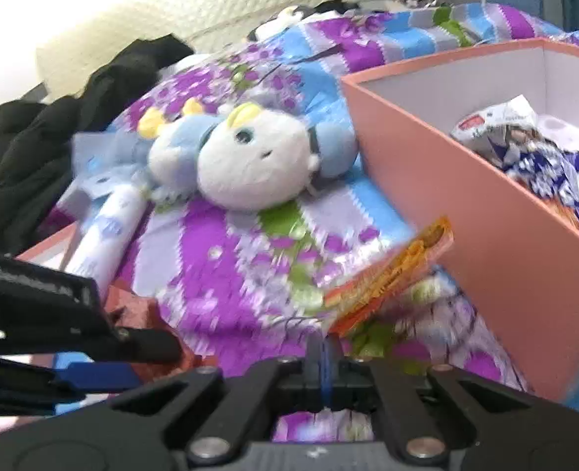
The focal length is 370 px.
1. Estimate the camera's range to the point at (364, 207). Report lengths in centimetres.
That's 37.1 cm.
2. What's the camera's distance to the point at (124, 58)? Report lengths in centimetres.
Somewhere near 84.1 cm.
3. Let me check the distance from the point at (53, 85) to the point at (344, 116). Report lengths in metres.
Close to 1.839 m.
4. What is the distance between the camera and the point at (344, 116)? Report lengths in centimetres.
Its depth is about 51.8 cm.
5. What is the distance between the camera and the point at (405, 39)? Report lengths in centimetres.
About 63.4 cm from the camera.
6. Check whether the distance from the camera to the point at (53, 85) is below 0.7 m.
No.
